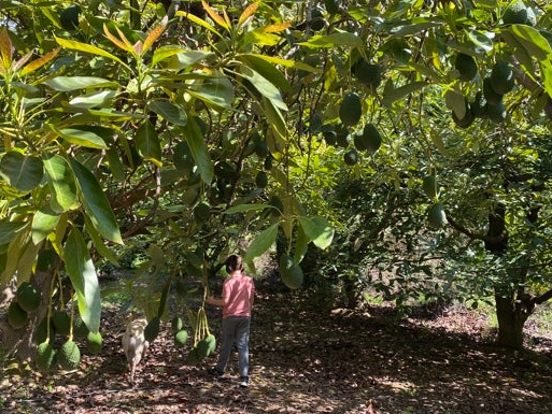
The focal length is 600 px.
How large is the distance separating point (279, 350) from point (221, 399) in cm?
197

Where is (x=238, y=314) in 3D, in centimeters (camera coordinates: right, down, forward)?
(-34, 96, 539)

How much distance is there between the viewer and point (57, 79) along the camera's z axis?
86 cm

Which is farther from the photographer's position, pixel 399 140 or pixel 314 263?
pixel 314 263

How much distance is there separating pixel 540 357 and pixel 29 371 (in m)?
5.53

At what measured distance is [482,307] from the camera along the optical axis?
10.4 meters

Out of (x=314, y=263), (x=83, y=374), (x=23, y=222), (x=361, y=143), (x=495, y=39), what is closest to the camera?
(x=23, y=222)

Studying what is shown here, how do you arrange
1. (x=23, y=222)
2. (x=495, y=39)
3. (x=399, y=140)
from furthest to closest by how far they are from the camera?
(x=399, y=140), (x=495, y=39), (x=23, y=222)

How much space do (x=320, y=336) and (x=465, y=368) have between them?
180 centimetres

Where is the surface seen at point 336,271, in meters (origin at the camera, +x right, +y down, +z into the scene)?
(0.64, 0.69, 6.44)

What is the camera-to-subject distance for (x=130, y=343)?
191 inches

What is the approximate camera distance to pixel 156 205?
1.37 meters

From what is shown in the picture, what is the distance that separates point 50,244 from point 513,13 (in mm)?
977

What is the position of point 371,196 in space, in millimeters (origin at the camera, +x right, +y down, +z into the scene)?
(958, -107, 6043)

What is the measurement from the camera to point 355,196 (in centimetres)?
633

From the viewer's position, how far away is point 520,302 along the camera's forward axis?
7.11 m

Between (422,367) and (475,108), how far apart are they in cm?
525

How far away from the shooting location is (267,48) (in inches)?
62.7

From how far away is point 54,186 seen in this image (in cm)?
79

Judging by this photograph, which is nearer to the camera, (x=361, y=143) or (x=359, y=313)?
(x=361, y=143)

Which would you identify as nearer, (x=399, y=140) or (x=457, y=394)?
(x=399, y=140)

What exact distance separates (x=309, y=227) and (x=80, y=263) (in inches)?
14.7

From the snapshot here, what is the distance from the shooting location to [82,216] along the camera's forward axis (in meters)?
1.13
